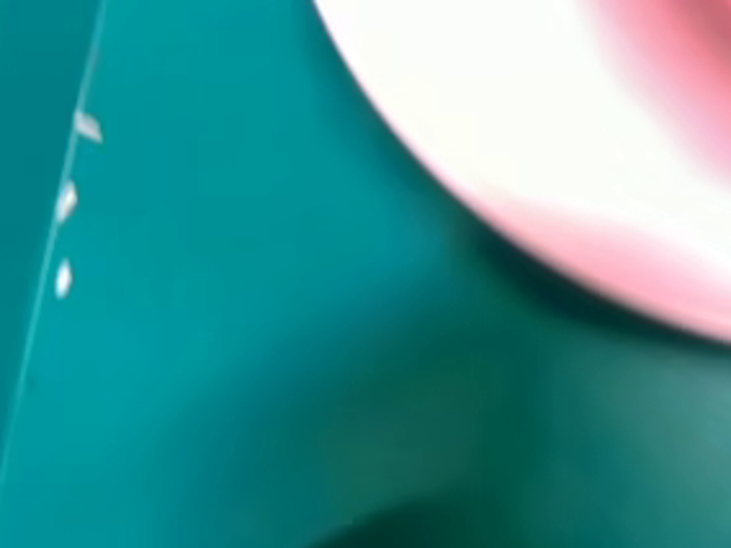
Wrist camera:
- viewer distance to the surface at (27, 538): 6 inches.
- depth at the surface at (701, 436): 5 inches.
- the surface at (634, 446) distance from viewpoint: 5 inches.
